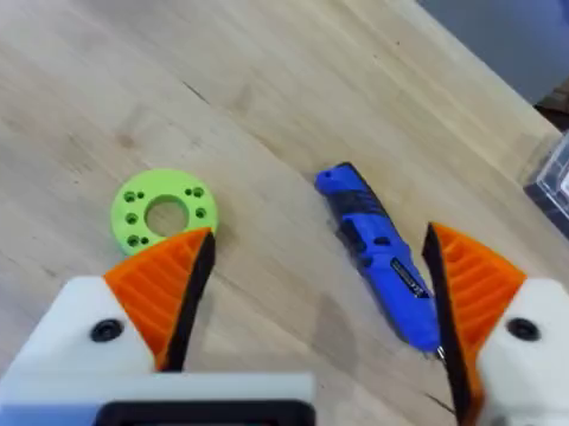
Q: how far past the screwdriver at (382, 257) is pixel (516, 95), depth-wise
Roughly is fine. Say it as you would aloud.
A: Seven inches.
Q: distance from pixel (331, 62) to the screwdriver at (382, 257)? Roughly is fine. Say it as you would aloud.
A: Nine inches.
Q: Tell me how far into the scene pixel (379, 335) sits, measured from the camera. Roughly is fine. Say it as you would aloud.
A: Seventeen inches.
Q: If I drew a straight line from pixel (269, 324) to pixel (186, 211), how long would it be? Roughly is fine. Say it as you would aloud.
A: Five inches.
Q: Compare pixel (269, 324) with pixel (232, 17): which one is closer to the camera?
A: Pixel (269, 324).
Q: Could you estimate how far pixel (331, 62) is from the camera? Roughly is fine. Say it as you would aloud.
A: Twenty inches.
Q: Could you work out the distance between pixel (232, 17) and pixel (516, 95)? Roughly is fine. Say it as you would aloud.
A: Sixteen inches.
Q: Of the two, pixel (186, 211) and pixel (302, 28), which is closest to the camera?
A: Pixel (186, 211).
